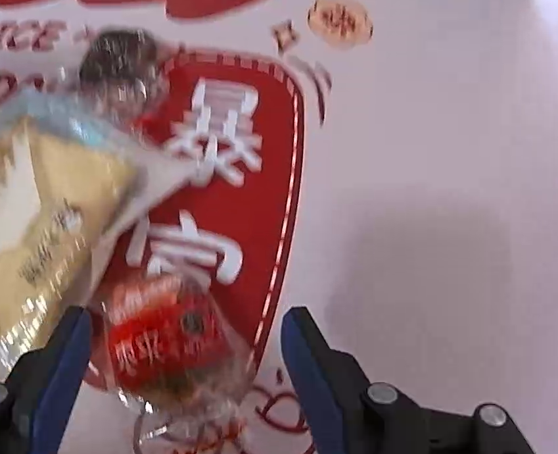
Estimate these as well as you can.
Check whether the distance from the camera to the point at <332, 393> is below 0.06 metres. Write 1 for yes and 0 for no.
0
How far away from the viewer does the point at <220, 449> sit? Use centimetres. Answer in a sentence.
The depth of the point at <220, 449> is 15.5 centimetres.
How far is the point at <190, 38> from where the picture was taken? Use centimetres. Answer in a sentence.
From the lens, the point at <190, 38> is about 24.1 centimetres away.
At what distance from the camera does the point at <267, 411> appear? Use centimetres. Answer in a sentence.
In this image, the depth of the point at <267, 411> is roughly 16.4 centimetres.
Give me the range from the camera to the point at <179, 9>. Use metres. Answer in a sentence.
The point at <179, 9> has a depth from the camera of 0.252 metres.
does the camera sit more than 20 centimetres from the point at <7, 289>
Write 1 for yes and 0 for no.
0
